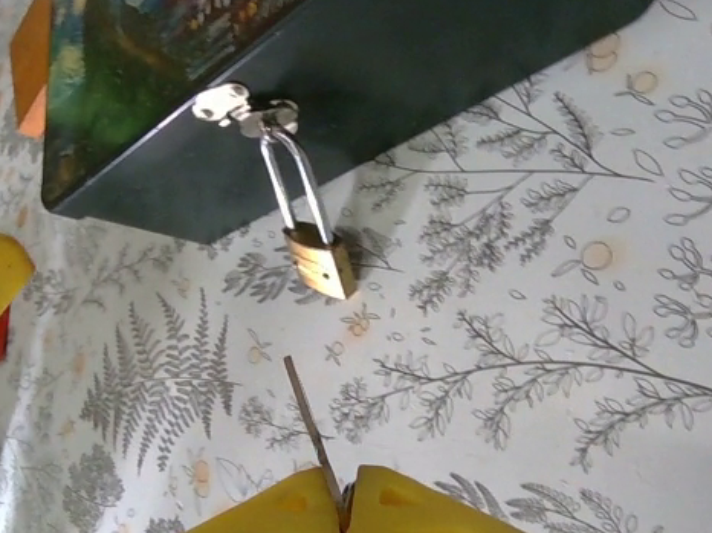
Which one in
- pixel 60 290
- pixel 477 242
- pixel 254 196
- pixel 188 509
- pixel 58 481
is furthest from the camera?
pixel 60 290

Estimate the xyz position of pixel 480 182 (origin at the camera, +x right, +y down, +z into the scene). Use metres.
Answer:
(0.045, -0.030, 0.217)

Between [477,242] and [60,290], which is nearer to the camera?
[477,242]

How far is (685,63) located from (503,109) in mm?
58

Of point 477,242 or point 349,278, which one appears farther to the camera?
point 349,278

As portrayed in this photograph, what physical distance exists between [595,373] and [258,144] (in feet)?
0.465

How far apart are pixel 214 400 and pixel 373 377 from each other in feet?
0.331

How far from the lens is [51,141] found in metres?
0.267

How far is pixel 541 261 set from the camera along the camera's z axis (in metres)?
0.197

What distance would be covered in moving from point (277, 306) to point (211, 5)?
0.132m

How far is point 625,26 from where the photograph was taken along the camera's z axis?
19.2 cm

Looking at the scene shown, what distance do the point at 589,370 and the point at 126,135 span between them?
0.588ft

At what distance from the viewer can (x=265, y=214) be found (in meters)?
0.291

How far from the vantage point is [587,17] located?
18.5cm

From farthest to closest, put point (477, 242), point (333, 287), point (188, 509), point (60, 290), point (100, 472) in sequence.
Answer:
point (60, 290) → point (100, 472) → point (188, 509) → point (333, 287) → point (477, 242)

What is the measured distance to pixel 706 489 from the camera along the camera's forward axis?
15.7 centimetres

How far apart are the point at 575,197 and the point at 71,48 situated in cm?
23.0

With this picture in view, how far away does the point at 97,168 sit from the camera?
230mm

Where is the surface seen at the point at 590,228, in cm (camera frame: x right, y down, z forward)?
(7.3, -1.2, 18.8)

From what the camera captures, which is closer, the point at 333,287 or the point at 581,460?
the point at 581,460

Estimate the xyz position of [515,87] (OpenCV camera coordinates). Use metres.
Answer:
(0.056, -0.063, 0.214)

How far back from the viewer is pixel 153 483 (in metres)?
0.316

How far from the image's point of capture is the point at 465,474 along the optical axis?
201 millimetres
